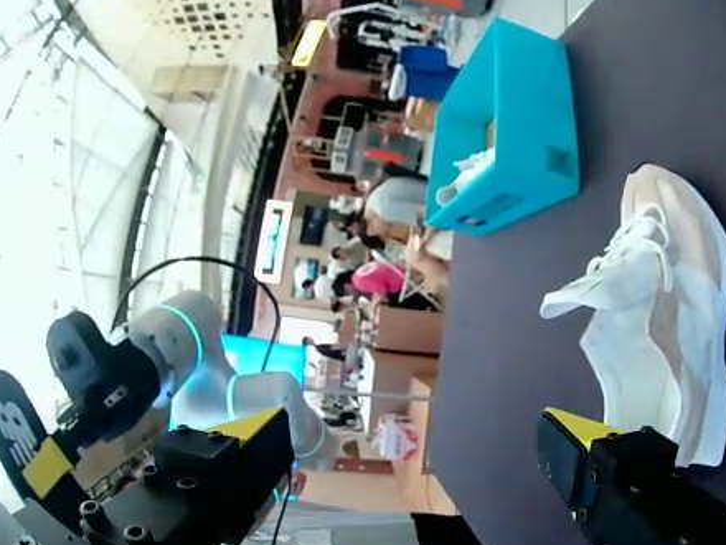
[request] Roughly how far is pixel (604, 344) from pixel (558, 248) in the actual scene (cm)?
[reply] around 26.9 centimetres
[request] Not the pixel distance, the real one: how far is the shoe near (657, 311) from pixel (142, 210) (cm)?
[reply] around 692.6 centimetres
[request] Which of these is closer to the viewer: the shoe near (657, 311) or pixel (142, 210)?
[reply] the shoe near (657, 311)
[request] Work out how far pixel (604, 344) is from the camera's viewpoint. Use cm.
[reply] around 22.6 centimetres
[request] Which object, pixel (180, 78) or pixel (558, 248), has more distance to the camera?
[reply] pixel (180, 78)
